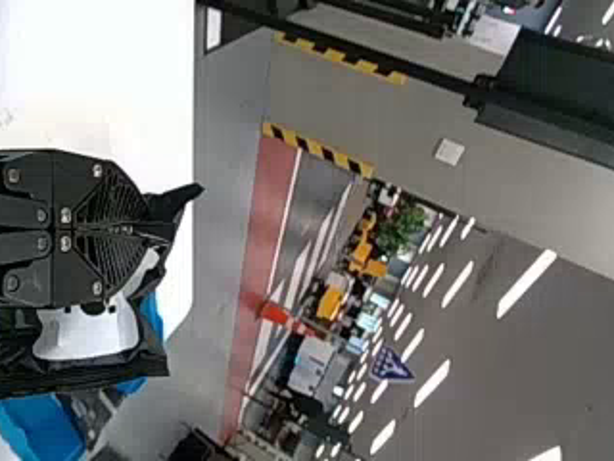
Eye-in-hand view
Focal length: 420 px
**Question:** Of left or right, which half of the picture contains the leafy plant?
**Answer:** right

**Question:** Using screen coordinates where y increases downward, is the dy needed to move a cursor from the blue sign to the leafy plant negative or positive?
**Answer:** negative

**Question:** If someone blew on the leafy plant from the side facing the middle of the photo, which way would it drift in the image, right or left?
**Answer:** right

